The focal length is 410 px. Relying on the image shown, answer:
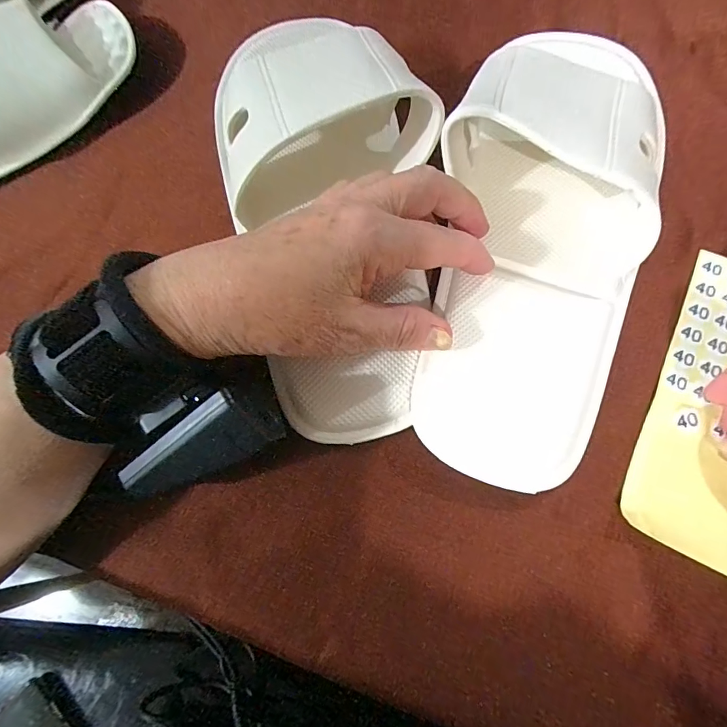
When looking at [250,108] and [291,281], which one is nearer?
[291,281]

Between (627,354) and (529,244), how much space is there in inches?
2.96

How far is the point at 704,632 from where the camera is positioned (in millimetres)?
174

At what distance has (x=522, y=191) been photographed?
0.23 m

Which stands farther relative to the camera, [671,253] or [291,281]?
[671,253]

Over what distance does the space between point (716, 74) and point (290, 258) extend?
0.32 metres

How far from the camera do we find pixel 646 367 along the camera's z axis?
0.21 m

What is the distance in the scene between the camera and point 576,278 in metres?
0.22

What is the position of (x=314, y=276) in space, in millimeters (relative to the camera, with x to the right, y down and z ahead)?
(-19, -33, 158)

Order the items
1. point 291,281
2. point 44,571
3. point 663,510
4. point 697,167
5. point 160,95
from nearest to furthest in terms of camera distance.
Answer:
point 291,281 → point 663,510 → point 697,167 → point 160,95 → point 44,571

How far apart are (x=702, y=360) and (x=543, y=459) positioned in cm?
10.1

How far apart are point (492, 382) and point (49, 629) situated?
0.66m

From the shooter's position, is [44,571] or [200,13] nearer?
[200,13]

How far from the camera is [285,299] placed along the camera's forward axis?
15.7 centimetres

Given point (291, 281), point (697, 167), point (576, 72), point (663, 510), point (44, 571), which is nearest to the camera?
point (291, 281)

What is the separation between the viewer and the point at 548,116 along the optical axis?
0.647 ft

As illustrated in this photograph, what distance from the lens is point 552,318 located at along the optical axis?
8.38 inches

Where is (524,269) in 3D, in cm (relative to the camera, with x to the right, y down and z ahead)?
(8.6, -5.0, 22.0)

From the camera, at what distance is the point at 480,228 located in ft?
0.70

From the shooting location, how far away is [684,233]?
0.760 feet

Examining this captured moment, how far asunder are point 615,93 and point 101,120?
12.52 inches

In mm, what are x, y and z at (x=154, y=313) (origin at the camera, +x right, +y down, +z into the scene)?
(-78, -19, 154)

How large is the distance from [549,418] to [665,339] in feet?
0.26
